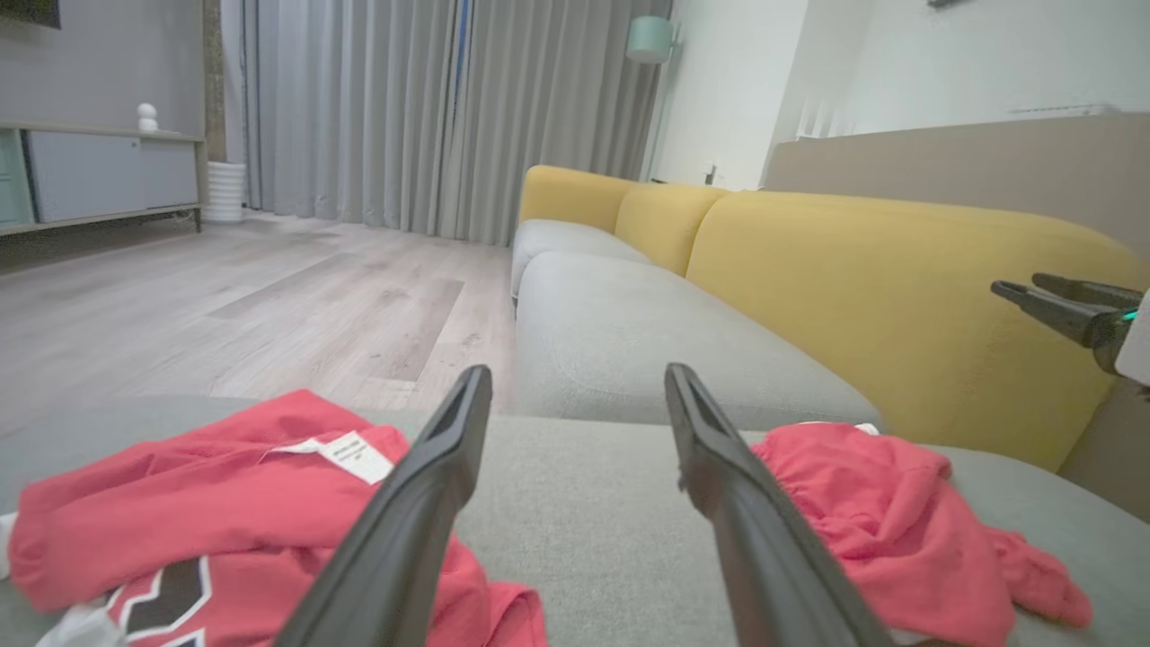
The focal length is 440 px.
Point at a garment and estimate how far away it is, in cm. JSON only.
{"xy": [862, 504], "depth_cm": 28.2}
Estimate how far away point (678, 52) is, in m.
2.930
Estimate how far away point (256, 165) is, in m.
3.106
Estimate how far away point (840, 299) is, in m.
0.880
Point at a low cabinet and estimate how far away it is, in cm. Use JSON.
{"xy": [98, 171], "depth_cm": 159.9}
